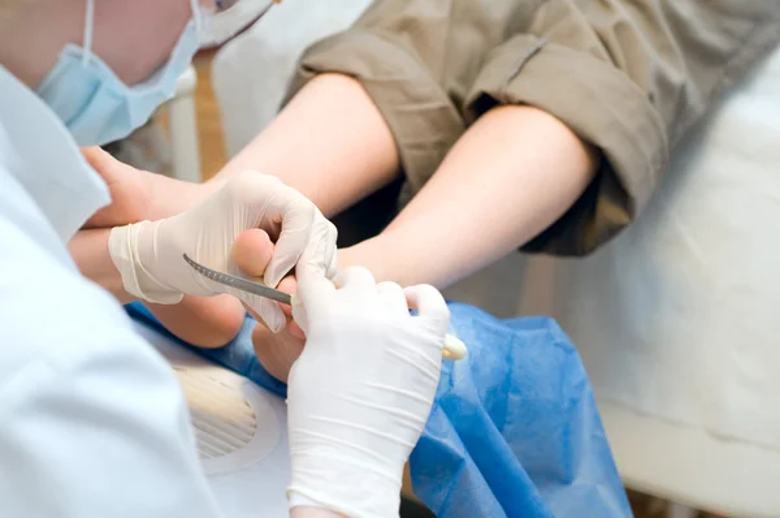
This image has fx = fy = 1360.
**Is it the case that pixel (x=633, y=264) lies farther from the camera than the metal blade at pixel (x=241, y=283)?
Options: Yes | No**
Yes

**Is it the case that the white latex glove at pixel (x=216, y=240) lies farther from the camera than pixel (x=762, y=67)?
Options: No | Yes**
No

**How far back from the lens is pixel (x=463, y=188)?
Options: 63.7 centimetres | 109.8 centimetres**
109.8 centimetres

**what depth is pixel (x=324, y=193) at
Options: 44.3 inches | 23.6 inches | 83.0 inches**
44.3 inches

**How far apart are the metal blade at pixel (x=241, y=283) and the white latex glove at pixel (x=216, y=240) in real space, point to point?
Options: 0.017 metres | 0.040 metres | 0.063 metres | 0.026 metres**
0.063 metres

